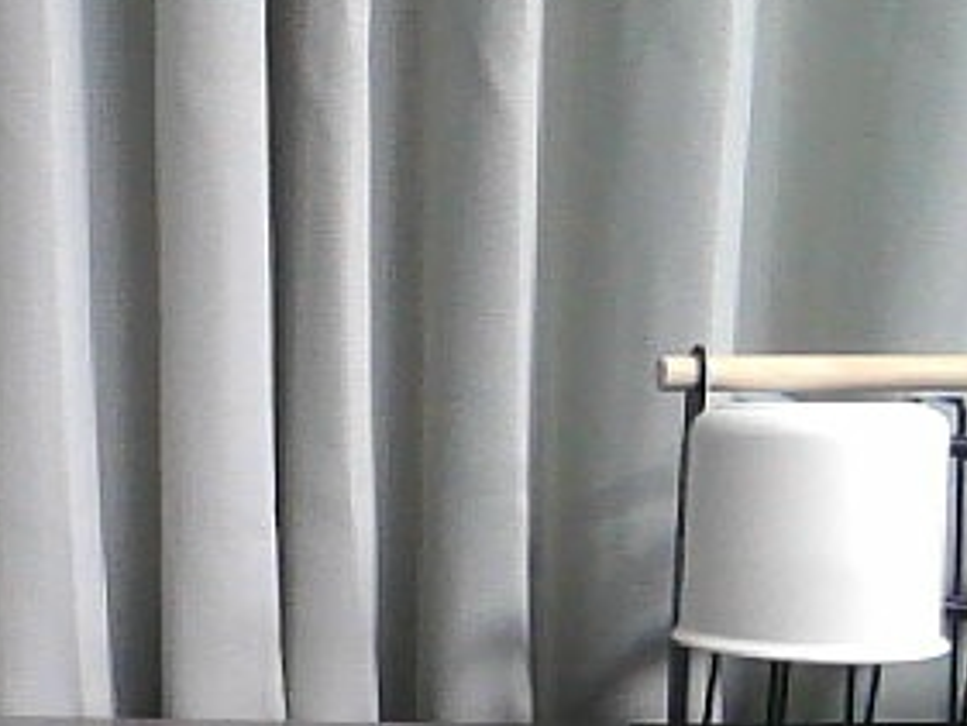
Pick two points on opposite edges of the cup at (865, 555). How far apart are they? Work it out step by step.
Physical size ≈ 8.9 cm
Opposite edges: (865, 404), (865, 662)
Size in pixels = 662 − 404 = 258 px
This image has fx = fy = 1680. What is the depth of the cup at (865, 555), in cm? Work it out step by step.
Depth = focal length × physical size / size in pixels = 1680 × 8.9 / 258 = 58.0 cm
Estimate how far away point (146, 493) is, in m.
0.812
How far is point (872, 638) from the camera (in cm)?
58.4
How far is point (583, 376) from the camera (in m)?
0.798
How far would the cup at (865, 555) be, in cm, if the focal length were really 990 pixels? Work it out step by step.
Depth = focal length × physical size / size in pixels = 990 × 8.9 / 258 = 34.2 cm
